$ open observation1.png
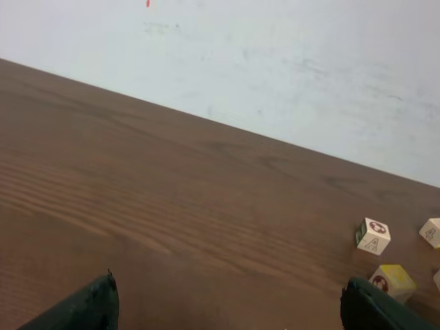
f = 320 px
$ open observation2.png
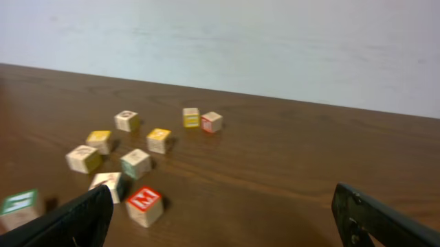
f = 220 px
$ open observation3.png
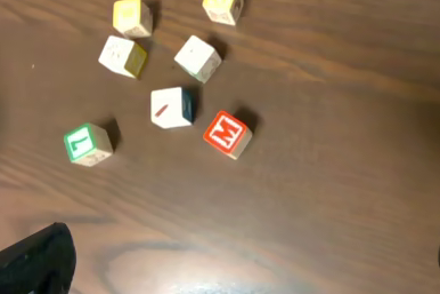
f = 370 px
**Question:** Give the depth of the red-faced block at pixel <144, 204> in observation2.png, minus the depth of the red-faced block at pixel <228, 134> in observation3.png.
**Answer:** -2.6 inches

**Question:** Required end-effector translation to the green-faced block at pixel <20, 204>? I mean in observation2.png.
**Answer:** left 9.0 inches, down 4.7 inches, forward 4.7 inches

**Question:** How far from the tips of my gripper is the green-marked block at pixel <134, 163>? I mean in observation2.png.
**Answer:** 10.0 inches

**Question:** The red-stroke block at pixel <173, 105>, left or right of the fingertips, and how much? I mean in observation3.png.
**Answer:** left 2.8 inches

